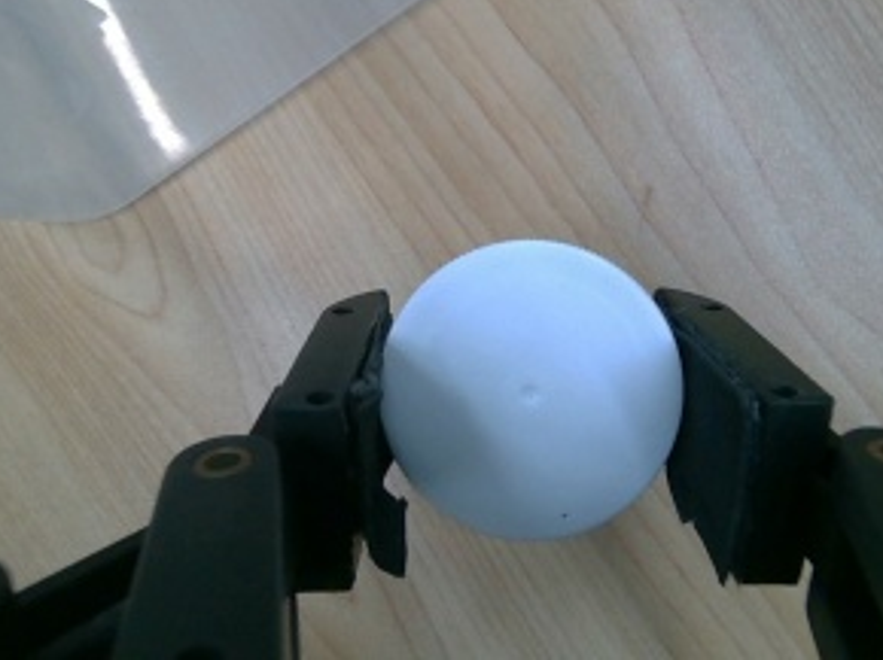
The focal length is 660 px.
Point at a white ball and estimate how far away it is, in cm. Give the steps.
Location: (534, 378)
Edges: (532, 241), (532, 536)
Size in pixels = 536 - 241 = 295 px
True size ≈ 3.8 cm
Depth = focal length × true size / size in pixels = 660 × 3.8 / 295 = 8.5 cm
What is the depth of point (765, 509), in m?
0.072
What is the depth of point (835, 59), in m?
0.135
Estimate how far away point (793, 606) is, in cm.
14.0
